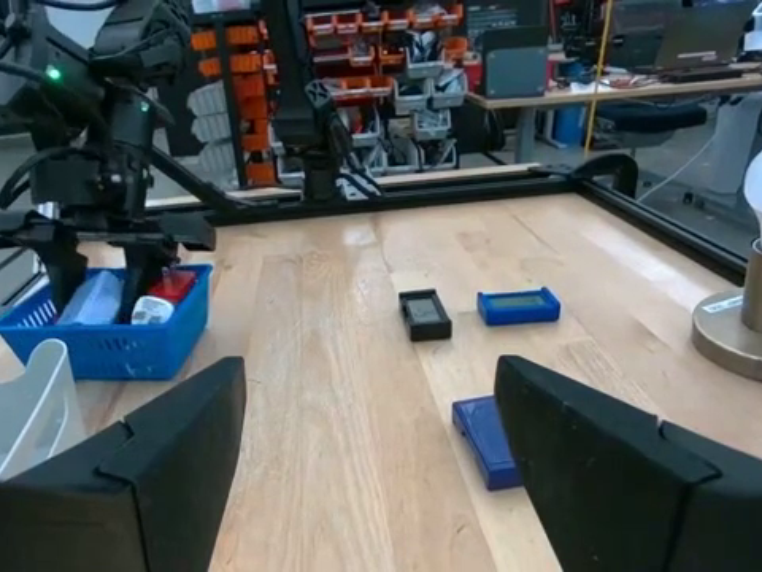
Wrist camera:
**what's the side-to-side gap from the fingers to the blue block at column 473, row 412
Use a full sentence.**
For the fingers to line up with the blue block at column 473, row 412, the hand should shift 8.3 cm to the right.

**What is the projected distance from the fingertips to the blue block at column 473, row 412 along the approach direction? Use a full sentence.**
The axial distance from the jaws to the blue block at column 473, row 412 is 17.1 cm.

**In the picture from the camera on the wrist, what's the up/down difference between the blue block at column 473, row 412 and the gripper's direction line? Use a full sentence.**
In the wrist camera image, the vertical offset of the blue block at column 473, row 412 from the gripper's pointing line is 12.7 cm down.

